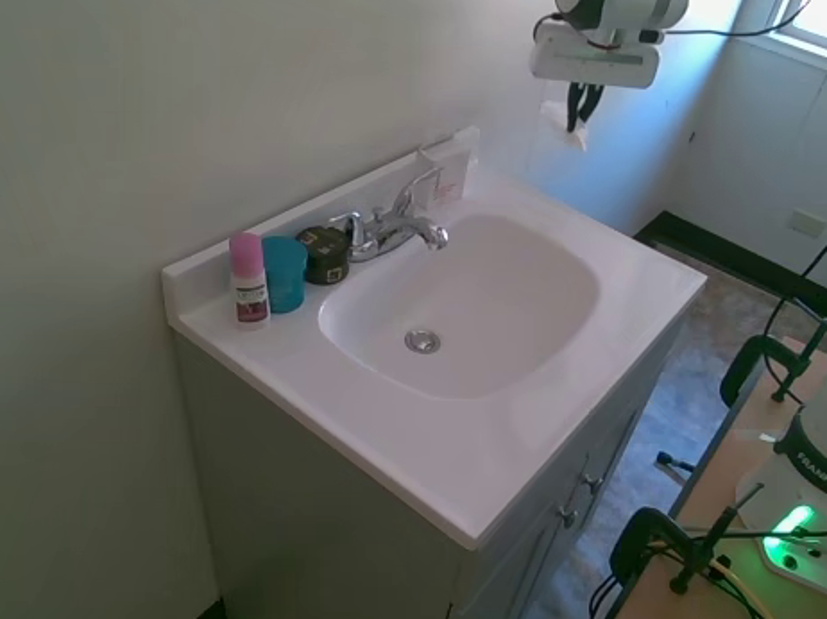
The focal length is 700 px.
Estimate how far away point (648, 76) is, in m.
1.10
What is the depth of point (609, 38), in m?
1.03
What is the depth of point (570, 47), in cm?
106.4
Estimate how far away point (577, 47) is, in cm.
106.2
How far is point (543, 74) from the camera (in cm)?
109.2
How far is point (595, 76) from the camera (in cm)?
109.9
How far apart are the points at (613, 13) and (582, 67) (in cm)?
19.1
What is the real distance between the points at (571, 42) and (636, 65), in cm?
11.3
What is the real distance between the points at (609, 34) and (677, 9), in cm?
12.6
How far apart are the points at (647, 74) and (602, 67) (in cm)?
7.4
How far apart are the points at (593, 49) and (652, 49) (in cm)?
9.1
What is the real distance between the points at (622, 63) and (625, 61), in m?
0.006
